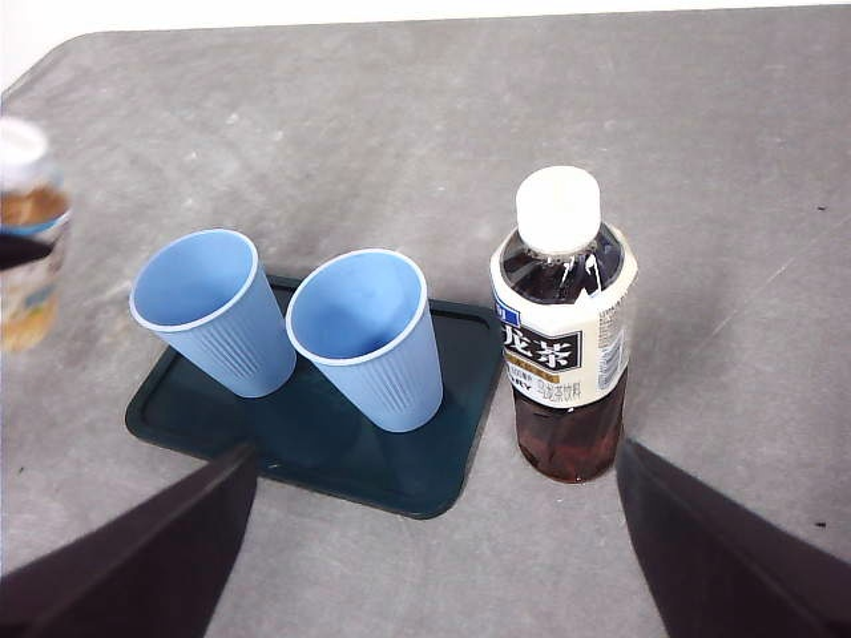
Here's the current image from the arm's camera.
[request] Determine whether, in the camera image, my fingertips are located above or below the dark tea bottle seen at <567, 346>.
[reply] below
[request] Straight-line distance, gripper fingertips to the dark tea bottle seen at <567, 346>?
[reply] about 13.4 cm
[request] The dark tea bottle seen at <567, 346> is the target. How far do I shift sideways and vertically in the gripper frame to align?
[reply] right 5.3 cm, down 2.8 cm
